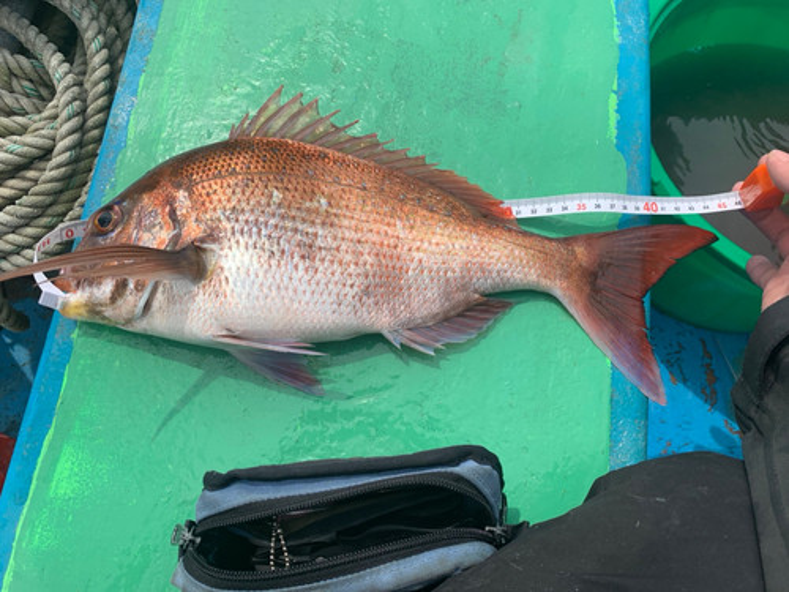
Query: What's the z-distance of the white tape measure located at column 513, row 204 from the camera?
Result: 543 millimetres
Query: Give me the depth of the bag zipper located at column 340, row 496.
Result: 413 millimetres
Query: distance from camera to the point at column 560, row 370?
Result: 521 millimetres
